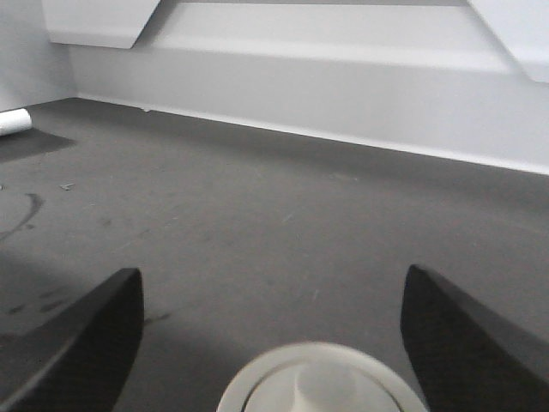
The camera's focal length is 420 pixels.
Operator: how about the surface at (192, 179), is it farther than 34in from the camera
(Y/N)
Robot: N
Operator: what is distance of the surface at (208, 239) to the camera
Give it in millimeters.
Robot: Looks like 429mm.
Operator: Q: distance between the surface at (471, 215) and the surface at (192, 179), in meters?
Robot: Somewhere around 0.349m.
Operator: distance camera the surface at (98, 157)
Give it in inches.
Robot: Maybe 25.7in.
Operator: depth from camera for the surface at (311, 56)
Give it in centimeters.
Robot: Roughly 70.4cm.
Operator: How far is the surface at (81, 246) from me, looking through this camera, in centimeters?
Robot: Around 41.6cm.
